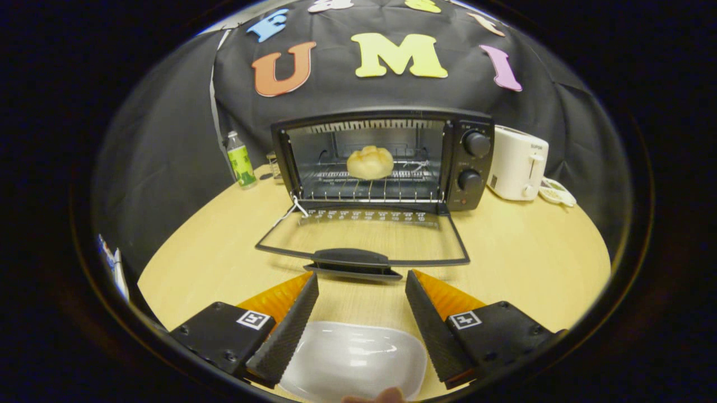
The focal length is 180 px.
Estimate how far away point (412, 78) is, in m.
0.471
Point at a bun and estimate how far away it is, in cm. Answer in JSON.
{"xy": [369, 164], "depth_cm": 26.7}
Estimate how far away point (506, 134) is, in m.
0.242
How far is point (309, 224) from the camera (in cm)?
29.6
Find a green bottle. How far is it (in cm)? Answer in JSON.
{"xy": [237, 153], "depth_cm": 40.3}
